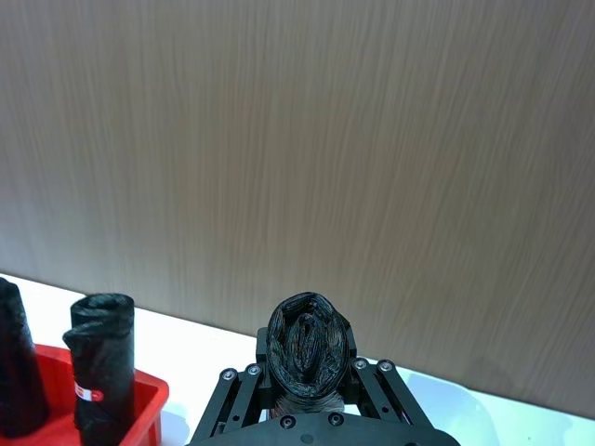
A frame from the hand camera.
Q: Give me the range from the camera to pixel [255, 213]. Round it.
A: 0.43m
Q: Give the depth of pixel [150, 145] relative to the camera. Round it.
A: 0.43m
Q: Which one is deeper in the image, pixel [501, 308] or pixel [32, 312]?
A: pixel [32, 312]
Q: Range to pixel [66, 123]? Round it.
A: 0.44m
